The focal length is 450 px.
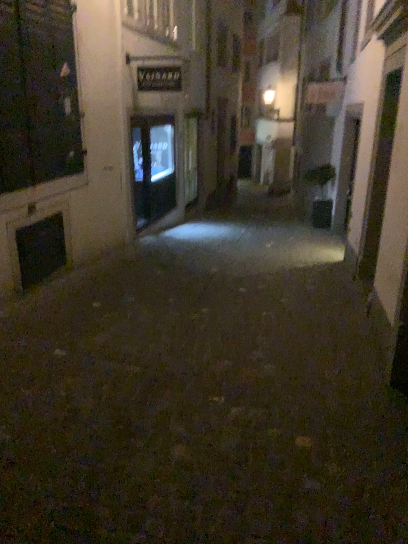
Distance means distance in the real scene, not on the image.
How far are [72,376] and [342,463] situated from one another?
1.72 metres

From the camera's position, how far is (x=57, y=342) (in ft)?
11.2

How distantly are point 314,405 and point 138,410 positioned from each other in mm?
1033

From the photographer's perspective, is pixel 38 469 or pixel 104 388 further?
pixel 104 388

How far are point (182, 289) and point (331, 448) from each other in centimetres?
241

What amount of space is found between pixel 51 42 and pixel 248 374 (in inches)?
147

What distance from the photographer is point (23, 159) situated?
4.28 m

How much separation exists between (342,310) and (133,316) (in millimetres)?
1895

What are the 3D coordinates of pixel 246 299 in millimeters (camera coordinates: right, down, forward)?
(412, 319, 4285)

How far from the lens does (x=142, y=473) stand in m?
2.06

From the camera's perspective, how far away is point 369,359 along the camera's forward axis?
3250 millimetres

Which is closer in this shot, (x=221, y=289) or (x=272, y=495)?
(x=272, y=495)

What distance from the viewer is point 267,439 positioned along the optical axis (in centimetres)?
232

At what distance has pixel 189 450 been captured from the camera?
7.40 ft

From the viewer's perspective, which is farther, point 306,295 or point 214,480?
point 306,295

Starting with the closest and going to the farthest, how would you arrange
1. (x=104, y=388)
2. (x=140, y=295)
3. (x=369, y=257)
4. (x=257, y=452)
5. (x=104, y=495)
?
(x=104, y=495), (x=257, y=452), (x=104, y=388), (x=140, y=295), (x=369, y=257)

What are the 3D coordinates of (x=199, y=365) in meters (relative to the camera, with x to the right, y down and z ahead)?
(-0.02, 0.70, 3.15)

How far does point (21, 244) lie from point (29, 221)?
25 centimetres

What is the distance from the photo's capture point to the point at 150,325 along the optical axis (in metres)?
3.83

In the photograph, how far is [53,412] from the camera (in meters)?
2.53

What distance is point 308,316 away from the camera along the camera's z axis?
4027mm

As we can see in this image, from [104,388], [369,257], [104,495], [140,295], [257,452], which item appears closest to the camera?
[104,495]

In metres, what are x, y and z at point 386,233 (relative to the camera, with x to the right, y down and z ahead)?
(1.64, -0.29, 4.03)
